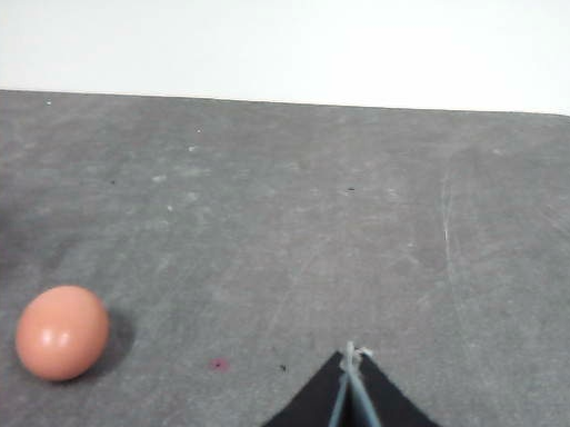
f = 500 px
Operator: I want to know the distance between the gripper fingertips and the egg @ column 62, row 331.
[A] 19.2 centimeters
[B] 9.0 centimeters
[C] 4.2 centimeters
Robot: A
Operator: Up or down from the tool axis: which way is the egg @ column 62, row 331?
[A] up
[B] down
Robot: B
